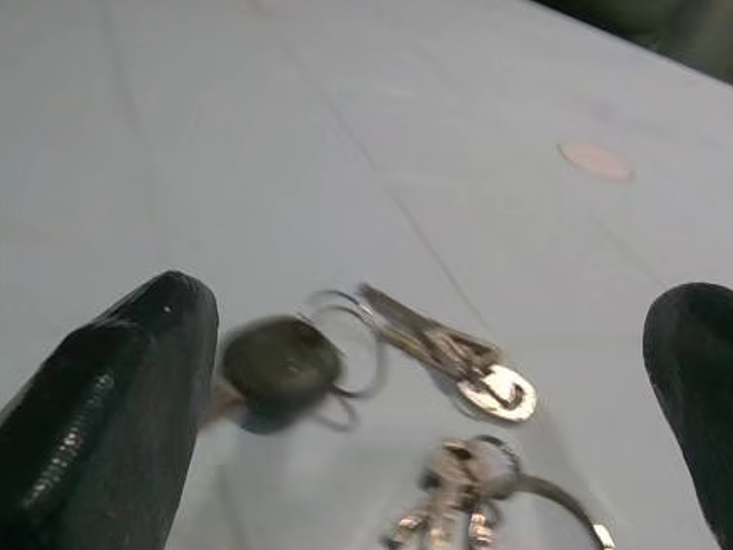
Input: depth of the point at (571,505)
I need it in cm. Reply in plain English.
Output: That's 19.9 centimetres.
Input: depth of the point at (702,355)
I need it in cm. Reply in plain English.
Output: That's 8.7 centimetres.
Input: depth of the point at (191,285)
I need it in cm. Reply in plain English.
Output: That's 9.5 centimetres.
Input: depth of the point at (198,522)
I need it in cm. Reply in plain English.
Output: That's 17.0 centimetres.
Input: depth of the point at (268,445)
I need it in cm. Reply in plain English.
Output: That's 19.2 centimetres.
